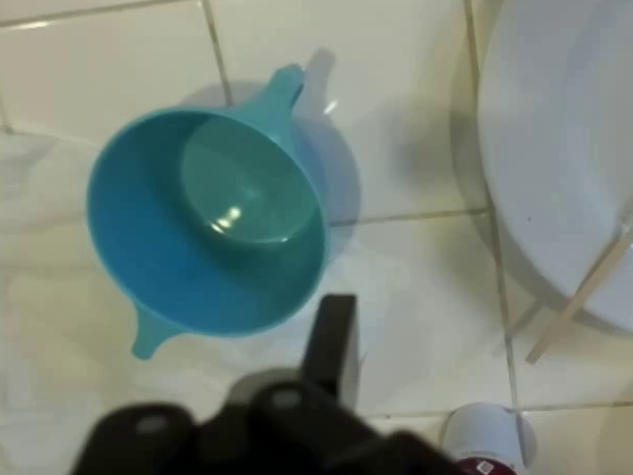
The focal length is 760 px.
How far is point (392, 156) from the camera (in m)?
0.342
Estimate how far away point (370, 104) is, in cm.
33.3
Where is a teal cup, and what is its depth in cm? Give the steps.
Location: (208, 228)
Opposite edges: (100, 258), (313, 184)
Apparent size = √((313 − 100)² + (258 − 184)²) = 225 px
Actual size ≈ 9.6 cm
Depth = focal length × actual size ÷ apparent size = 760 × 9.6 ÷ 225 = 32.4 cm
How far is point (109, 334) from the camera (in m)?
0.396
